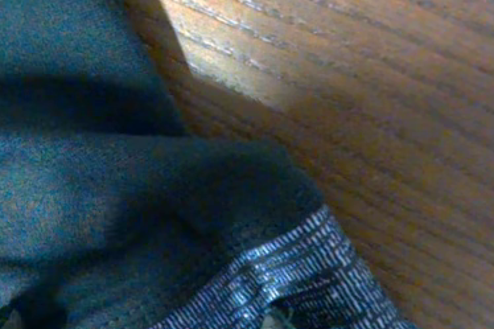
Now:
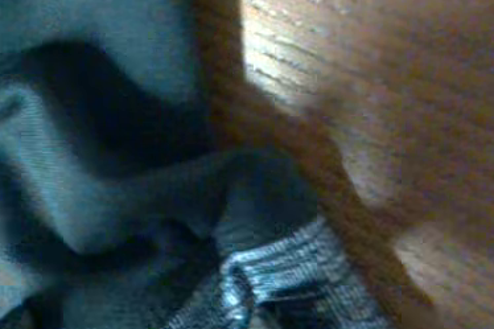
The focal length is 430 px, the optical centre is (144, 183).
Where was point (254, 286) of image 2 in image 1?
moved
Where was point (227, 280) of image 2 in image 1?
moved
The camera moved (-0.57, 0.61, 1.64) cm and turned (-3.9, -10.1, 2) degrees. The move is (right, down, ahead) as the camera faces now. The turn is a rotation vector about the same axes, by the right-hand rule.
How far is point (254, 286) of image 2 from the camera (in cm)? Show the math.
Match in image 1: it moved, so can't triangulate
Depth by eye ~ 9.1 cm
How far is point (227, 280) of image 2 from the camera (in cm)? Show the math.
Match in image 1: it moved, so can't triangulate
Depth by eye ~ 9.3 cm
